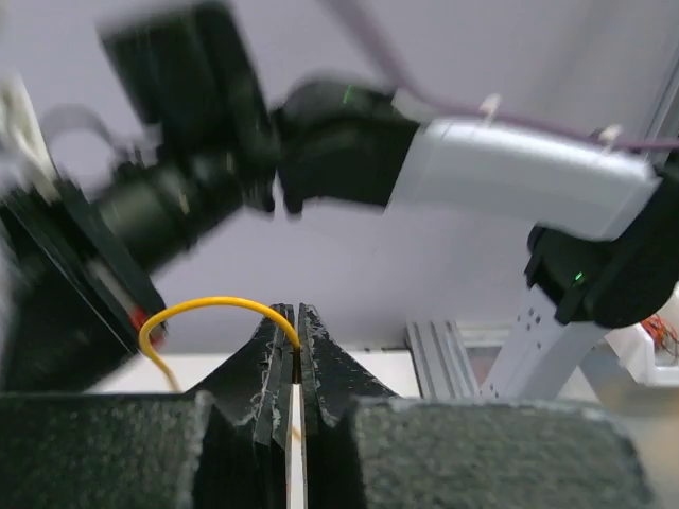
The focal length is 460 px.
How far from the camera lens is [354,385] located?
3.24 inches

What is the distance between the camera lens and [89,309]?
206 millimetres

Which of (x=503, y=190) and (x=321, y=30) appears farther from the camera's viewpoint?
(x=321, y=30)

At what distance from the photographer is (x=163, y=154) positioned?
0.235m

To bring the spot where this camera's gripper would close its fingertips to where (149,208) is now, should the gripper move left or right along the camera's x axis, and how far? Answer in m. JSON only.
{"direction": "left", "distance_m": 0.080}

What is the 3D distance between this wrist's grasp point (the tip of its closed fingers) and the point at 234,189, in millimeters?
120

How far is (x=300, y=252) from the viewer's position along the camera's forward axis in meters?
0.717

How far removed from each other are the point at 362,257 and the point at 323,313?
13.3 cm

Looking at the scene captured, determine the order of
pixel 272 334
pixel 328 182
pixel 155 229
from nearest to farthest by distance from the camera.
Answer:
pixel 272 334, pixel 155 229, pixel 328 182

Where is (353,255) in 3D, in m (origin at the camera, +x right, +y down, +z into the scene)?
(0.021, 0.001, 0.729)

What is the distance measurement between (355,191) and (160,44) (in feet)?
0.409

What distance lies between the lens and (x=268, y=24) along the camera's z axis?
51.3 cm

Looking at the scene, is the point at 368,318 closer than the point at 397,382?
No

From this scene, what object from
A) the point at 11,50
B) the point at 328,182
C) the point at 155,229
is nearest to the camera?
the point at 155,229

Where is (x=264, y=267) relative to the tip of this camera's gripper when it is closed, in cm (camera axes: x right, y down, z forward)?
(-10.6, 0.2, 58.0)

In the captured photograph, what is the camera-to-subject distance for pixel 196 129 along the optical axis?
23.3cm

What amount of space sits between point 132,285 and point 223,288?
55.2cm

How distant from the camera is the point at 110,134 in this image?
585 mm

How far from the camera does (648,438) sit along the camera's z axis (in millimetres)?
669

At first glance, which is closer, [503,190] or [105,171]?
[503,190]

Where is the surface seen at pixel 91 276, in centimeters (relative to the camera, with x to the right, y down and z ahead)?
(-11.3, 1.0, 20.0)

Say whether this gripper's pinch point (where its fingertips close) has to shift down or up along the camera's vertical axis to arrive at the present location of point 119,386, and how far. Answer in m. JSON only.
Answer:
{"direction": "down", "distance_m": 0.191}

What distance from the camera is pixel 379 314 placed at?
0.811 metres

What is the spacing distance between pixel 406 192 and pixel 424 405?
243 millimetres

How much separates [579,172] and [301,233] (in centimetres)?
46.2

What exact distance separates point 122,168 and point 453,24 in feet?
1.455

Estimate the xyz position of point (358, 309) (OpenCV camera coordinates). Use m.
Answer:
(0.030, 0.094, 0.799)
